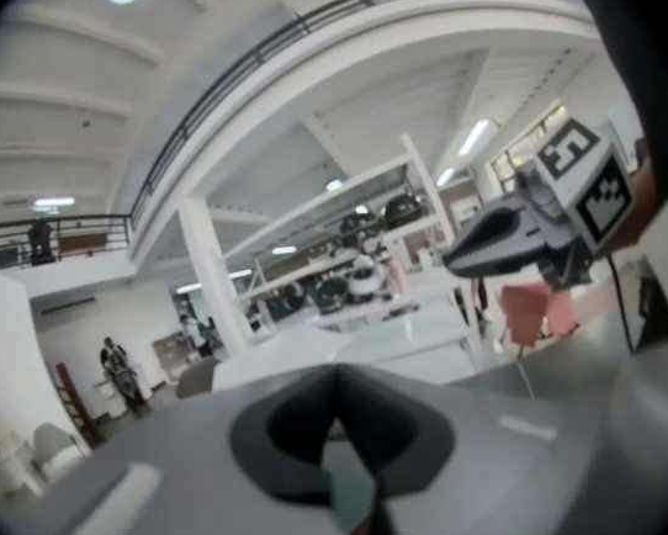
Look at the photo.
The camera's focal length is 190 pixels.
Query: Which of the spot at (420, 359) or the spot at (429, 138) is the shorter distance from the camera?
Result: spot at (420, 359)
Query: Measure the straight-line distance from the spot at (420, 359) to the spot at (269, 317). [m]
Result: 1.65
Query: What's the spatial distance between the spot at (243, 208) and the spot at (180, 244), in m?
Result: 1.46
Query: What distance is the spot at (269, 317) from the camera at, in m?
Result: 1.85
